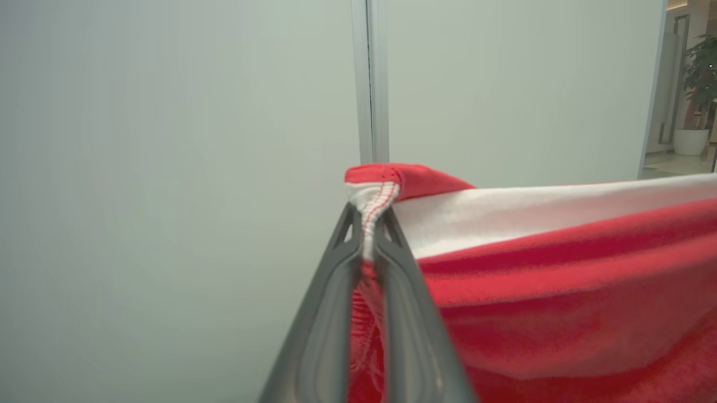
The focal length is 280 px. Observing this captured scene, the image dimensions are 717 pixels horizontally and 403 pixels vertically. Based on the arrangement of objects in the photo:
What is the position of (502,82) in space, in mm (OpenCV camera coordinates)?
(278, -222, 534)

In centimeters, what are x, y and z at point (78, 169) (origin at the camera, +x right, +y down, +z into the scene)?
(-37.5, -3.4, 34.4)

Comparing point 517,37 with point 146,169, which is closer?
point 146,169

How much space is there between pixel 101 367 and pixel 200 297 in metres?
0.22

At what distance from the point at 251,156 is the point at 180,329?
1.129 feet

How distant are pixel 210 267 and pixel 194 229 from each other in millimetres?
77

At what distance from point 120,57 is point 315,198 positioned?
1.051 feet

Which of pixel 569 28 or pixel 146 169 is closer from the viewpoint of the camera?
pixel 146 169

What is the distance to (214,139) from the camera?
15.92 inches

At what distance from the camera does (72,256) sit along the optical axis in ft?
1.34

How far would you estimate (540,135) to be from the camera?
584 mm

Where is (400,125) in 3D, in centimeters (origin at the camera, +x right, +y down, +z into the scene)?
(7.4, -13.0, 50.9)

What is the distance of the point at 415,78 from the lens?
49.4 cm

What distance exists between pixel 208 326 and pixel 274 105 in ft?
1.36

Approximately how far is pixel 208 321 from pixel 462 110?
62.0 centimetres

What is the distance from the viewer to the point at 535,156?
23.61 inches

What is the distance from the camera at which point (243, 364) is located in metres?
0.53

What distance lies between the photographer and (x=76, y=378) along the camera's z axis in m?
0.45

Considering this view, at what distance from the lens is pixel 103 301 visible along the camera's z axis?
1.437 ft

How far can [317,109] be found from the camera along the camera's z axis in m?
0.45
